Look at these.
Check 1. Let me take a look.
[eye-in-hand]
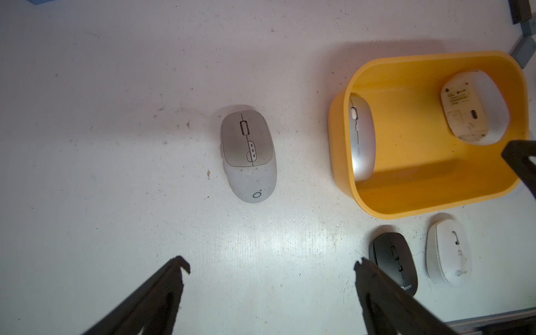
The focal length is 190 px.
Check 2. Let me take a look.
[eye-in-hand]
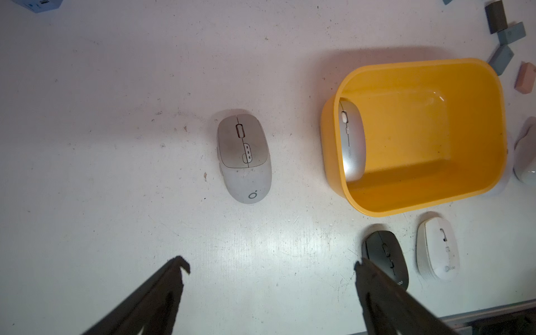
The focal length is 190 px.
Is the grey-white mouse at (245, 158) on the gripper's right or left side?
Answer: Left.
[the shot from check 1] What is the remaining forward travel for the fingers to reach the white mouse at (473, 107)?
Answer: 18.7 centimeters.
